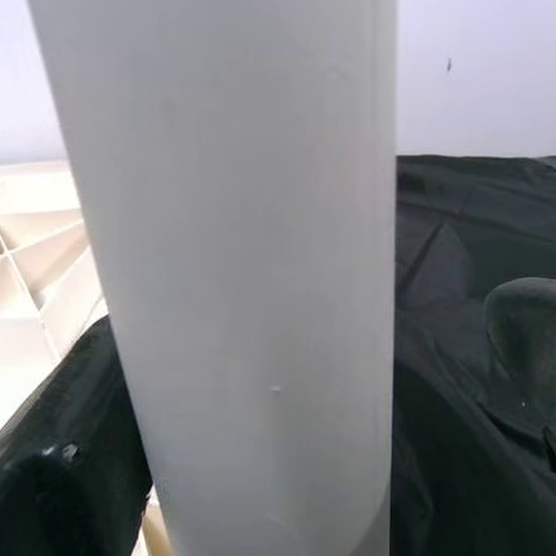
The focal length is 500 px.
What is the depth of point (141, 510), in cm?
6.6
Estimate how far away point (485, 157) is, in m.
0.487
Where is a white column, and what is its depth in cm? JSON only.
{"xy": [225, 93], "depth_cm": 4.7}
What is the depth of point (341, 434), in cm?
5.9
